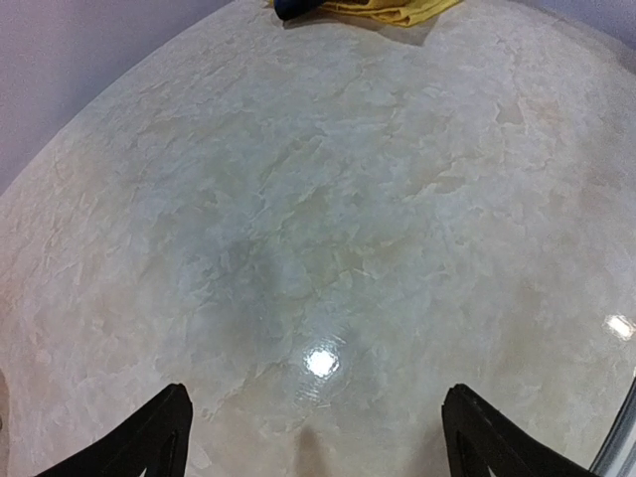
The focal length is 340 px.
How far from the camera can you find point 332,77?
329mm

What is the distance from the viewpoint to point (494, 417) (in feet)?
0.227

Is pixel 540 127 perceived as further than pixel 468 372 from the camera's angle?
Yes

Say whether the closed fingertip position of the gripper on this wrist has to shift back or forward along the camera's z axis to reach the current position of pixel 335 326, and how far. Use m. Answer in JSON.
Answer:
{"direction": "forward", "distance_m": 0.115}

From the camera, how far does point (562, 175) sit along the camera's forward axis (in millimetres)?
228

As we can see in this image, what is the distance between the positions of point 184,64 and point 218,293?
34.8 cm

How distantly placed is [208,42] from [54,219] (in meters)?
0.324

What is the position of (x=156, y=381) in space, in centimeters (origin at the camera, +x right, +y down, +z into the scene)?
(-11.3, 10.5, 20.6)

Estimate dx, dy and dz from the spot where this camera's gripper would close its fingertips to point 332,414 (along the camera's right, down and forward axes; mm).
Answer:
(10, 55, 88)

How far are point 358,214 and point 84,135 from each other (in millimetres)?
392

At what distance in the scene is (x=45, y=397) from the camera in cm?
20.8

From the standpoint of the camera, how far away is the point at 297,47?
1.218 feet

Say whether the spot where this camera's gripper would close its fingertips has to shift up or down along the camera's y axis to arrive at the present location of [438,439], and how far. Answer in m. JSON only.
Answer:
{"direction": "down", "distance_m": 0.067}

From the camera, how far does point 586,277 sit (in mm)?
186

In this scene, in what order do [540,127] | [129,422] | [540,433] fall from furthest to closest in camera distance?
[540,127], [540,433], [129,422]

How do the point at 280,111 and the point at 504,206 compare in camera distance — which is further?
the point at 280,111

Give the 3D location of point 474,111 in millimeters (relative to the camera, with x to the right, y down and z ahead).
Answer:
(147, -112, 275)

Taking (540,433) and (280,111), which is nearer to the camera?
(540,433)

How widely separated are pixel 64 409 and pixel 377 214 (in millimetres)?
304

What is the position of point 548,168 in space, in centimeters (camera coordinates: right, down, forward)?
(19.4, -5.4, 23.4)

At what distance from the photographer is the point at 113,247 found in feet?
0.888

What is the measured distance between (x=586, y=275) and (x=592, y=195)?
0.077 m

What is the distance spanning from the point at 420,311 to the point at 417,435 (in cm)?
7.7

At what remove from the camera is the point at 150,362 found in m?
0.214

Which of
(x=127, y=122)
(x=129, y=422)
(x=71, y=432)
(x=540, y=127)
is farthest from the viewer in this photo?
(x=127, y=122)

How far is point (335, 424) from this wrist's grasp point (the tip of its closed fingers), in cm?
10.5

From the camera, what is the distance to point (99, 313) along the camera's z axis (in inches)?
9.45
